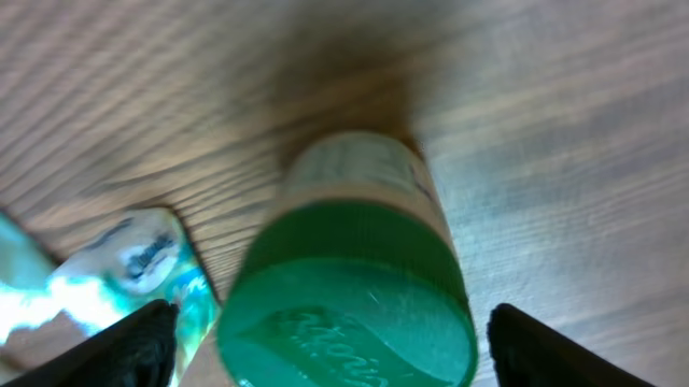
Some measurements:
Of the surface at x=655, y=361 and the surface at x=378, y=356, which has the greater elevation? The surface at x=378, y=356 is higher.
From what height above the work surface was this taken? The camera is at 14.1 cm.
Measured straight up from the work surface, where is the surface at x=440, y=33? It's 0.0 cm up.
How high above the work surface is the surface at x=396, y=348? It's 8.6 cm up.
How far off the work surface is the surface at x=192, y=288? It's 1.6 cm up.
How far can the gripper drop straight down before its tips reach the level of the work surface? I'd estimate 7.4 cm.
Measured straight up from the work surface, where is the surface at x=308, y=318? It's 8.5 cm up.
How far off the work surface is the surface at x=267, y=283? It's 8.2 cm up.
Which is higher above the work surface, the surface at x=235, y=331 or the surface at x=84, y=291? The surface at x=235, y=331 is higher.
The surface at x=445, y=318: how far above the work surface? Its height is 8.4 cm.
